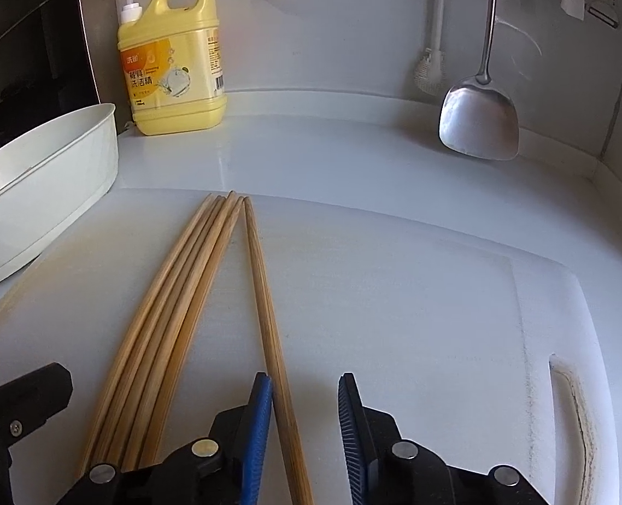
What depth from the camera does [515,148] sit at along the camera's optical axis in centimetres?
32.0

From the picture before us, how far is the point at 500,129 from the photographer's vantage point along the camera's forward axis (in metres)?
0.316

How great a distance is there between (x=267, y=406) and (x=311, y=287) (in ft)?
0.274

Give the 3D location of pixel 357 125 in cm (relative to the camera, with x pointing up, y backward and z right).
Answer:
(16.6, -41.5, 5.9)

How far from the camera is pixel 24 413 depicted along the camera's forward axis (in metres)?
0.072

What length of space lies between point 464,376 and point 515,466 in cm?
4.7

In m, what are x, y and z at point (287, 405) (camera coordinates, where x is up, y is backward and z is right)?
(-0.059, -0.120, -0.009)

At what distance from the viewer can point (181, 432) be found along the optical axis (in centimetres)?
10.9

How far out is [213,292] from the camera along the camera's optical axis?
0.557ft

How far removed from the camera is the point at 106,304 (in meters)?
0.166

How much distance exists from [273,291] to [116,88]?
503mm

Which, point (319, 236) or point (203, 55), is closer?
point (319, 236)

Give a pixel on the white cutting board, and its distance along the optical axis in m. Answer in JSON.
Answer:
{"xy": [411, 318], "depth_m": 0.156}

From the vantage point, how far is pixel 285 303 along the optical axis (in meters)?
0.163

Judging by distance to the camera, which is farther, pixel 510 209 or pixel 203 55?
pixel 203 55

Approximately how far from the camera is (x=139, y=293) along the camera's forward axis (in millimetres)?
171

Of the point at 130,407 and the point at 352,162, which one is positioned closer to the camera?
the point at 130,407

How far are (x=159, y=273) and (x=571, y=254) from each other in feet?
1.002
